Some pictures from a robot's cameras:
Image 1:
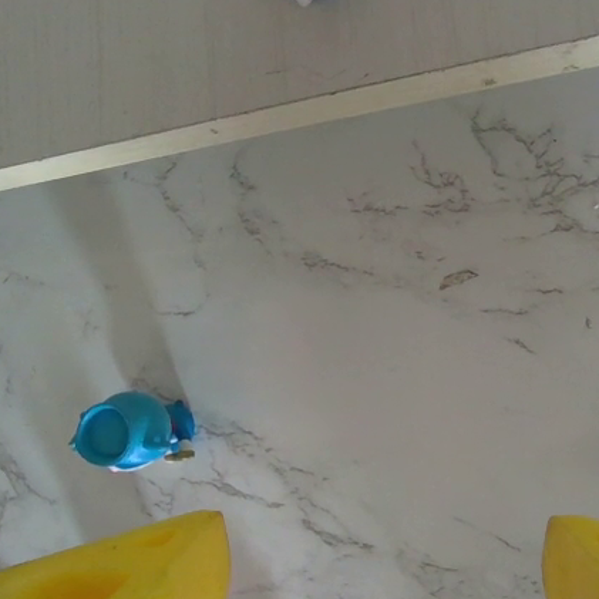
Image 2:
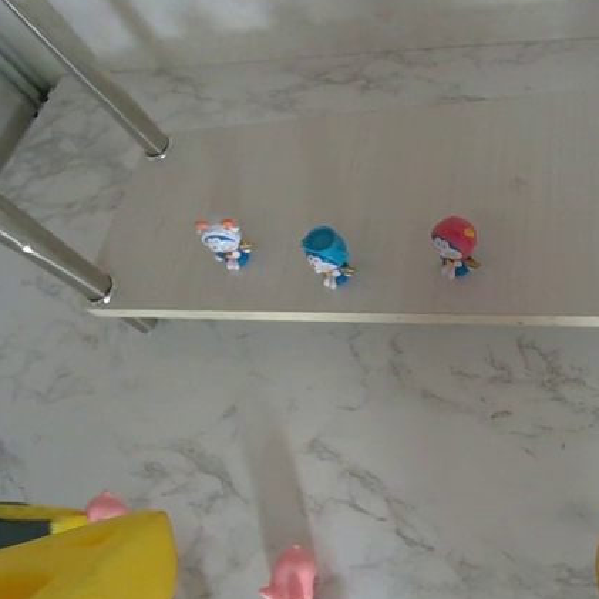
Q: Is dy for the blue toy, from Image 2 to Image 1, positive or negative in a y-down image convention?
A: Positive
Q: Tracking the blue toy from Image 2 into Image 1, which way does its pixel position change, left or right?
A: Left
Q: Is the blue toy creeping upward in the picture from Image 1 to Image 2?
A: Yes
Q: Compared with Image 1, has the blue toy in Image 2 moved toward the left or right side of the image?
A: Right
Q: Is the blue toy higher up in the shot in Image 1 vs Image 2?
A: No
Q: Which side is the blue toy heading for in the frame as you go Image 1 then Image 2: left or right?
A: Right
